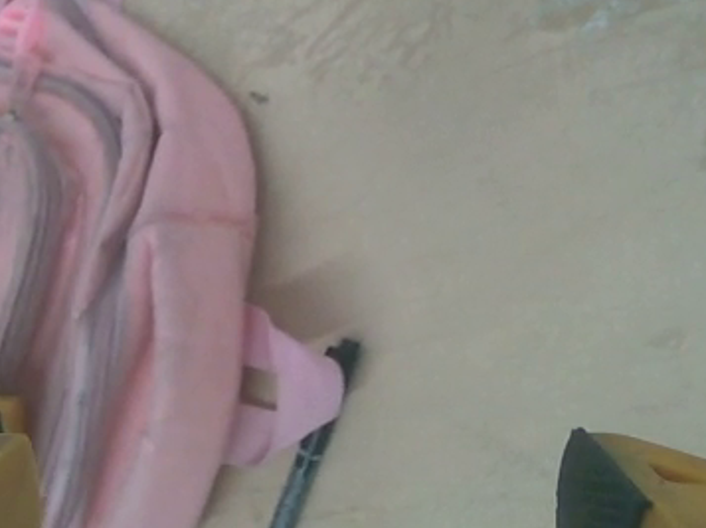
### To set a cup down right next to the student bag near <64, 236>, which side of the image should it go on, left or right?
left

### If an object sitting exactly at the photo's centre swapped places with the student bag near <64, 236>, which way would the student bag near <64, 236> move, right or left?
right

